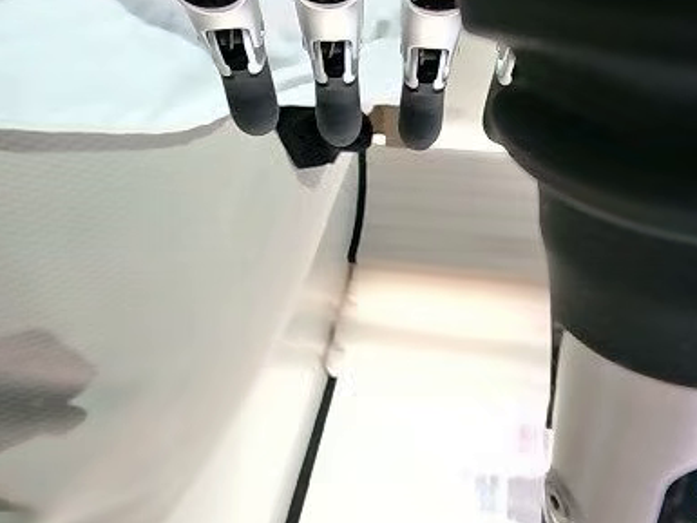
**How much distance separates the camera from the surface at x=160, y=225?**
About 27.6 cm.

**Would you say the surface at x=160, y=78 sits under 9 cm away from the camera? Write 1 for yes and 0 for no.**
0

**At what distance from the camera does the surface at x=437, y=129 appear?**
About 16.3 cm.

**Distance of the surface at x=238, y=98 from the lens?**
About 15.4 cm.

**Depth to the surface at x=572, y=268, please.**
About 6.0 cm.

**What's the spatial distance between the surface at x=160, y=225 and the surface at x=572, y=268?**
About 24.5 cm.

